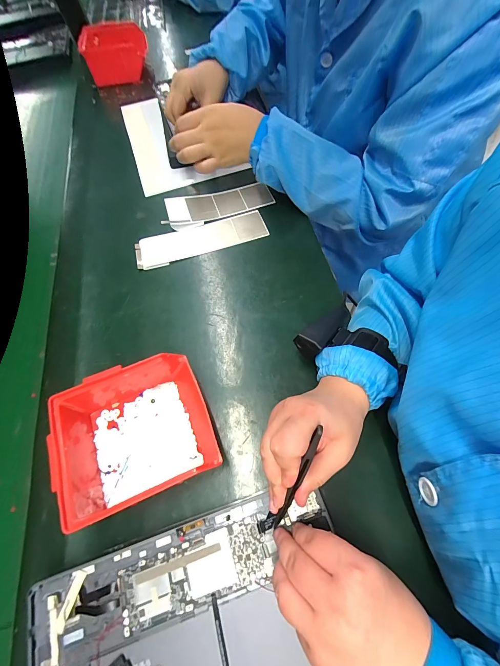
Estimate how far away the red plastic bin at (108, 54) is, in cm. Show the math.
Edge pixels: (77, 48), (148, 48)
Real span ≈ 15.3 cm
Span in the image = 148 − 77 = 71 px
Focal length ≈ 290 px
Depth = focal length × real span / span in the image = 290 × 15.3 / 71 = 62.5 cm
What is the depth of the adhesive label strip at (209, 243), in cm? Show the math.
Edge pixels: (136, 256), (265, 224)
Real span ≈ 20.5 cm
Span in the image = √((265 − 136)² + (256 − 224)²) = 133 px
Depth = focal length × real span / span in the image = 290 × 20.5 / 133 = 44.7 cm
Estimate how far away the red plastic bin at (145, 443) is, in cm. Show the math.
Edge pixels: (49, 469), (204, 400)
Real span ≈ 17.0 cm
Span in the image = √((204 − 49)² + (469 − 400)²) = 170 px
Depth = focal length × real span / span in the image = 290 × 17.0 / 170 = 29.0 cm
